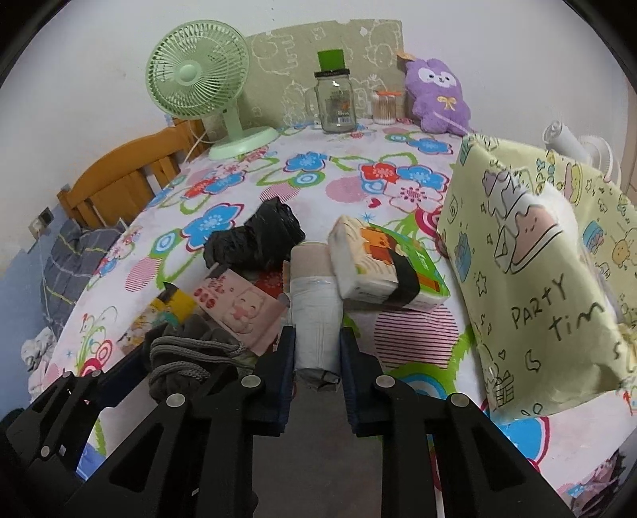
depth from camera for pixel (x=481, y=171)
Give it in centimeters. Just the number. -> 10.3
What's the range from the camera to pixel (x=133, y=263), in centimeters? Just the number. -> 26.0
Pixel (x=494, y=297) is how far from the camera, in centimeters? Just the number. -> 10.2
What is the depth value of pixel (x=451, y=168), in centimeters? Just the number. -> 29.3
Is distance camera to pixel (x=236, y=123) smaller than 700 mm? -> Yes
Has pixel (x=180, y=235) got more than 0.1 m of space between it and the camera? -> Yes
